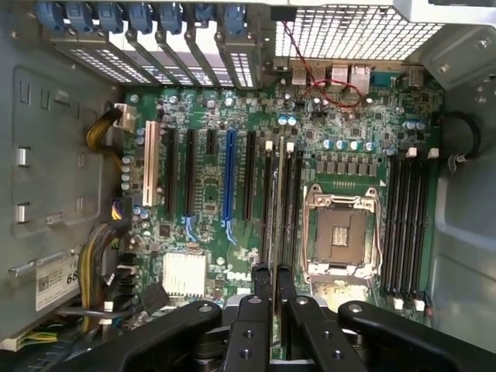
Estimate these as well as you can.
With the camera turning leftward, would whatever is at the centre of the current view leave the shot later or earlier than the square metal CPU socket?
later
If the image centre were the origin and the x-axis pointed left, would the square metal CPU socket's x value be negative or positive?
negative
